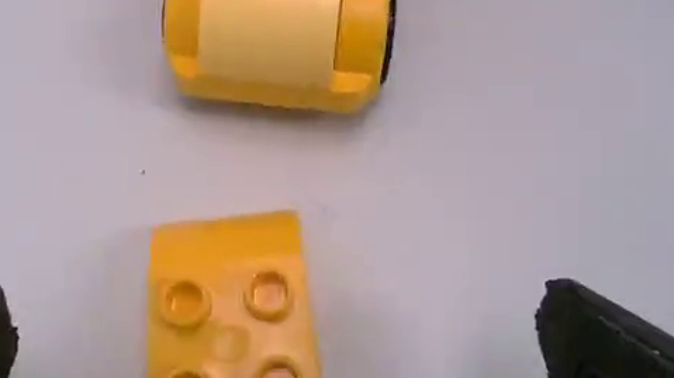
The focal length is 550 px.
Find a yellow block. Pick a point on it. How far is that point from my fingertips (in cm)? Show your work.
Where the fingertips would meet: pixel (277, 312), depth ≈ 9.5 cm
Yellow block: pixel (232, 360), depth ≈ 10.0 cm
Forward = object depth - fingertip depth = 10.0 - 9.5 = 0.5 cm
Right of the fingertips ≈ -0.8 cm
Down from the fingertips ≈ 1.1 cm
Distance = sqrt(forward^2 + right^2 + down^2) = sqrt(0.5^2 + (-0.8)^2 + 1.1^2) = 1.4 cm
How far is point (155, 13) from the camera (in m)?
0.18
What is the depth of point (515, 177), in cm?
14.2
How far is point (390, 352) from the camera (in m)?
0.12
